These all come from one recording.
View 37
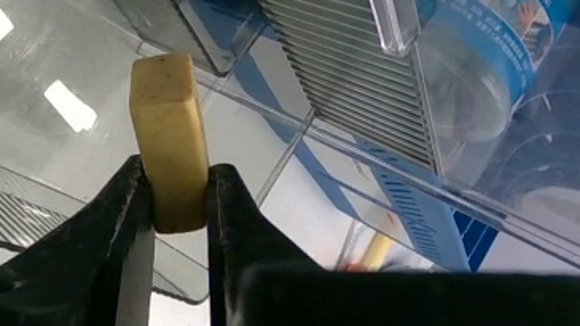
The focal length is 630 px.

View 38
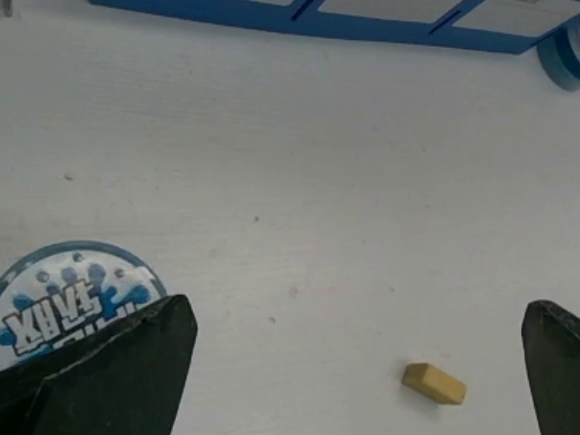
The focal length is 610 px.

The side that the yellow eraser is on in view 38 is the right.
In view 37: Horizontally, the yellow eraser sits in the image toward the left.
